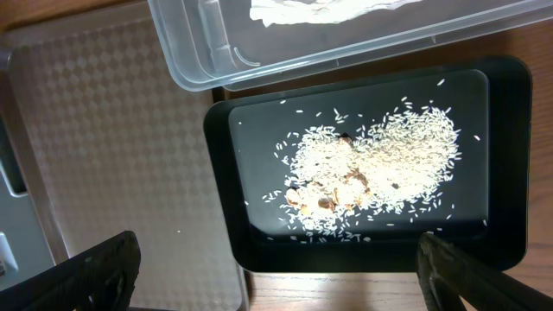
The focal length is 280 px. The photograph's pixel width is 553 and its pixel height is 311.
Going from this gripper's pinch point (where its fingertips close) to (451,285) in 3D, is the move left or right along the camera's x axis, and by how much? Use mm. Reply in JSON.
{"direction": "right", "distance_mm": 50}

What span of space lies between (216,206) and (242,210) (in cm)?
3.4

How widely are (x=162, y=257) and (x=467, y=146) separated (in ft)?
1.254

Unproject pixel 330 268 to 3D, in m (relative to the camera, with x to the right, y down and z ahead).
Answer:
(0.060, 0.122, 0.298)

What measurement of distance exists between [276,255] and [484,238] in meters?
0.214

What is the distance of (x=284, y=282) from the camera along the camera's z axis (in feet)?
1.155

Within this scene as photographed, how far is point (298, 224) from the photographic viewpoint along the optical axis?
0.321 m

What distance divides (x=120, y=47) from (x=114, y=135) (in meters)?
0.104

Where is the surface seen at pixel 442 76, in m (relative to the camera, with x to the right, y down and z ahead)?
(0.152, -0.070, 0.250)

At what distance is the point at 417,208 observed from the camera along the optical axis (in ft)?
0.936

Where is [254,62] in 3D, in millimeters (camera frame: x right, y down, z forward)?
(-20, -93, 284)

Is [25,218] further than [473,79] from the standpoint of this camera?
Yes

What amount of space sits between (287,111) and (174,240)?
0.226 meters

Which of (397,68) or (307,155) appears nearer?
(397,68)

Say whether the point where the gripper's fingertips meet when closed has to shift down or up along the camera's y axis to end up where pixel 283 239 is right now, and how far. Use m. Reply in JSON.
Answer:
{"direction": "down", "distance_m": 0.066}

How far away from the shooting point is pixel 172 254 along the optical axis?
373mm

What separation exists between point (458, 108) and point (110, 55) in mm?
370

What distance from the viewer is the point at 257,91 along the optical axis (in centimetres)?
29.2

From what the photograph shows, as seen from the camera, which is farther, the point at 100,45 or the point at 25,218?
the point at 25,218

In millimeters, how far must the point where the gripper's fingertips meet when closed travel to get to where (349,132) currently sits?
209

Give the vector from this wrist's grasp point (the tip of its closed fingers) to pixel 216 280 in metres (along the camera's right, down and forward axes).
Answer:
(-0.076, 0.131, 0.273)

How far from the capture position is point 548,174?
25.4 centimetres

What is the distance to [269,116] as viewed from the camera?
29.6 cm

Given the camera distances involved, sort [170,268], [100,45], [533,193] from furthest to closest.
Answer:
[170,268], [100,45], [533,193]

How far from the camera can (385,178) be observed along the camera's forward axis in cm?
28.2

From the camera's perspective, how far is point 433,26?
24.1cm

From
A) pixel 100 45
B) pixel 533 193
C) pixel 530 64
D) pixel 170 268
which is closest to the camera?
pixel 530 64
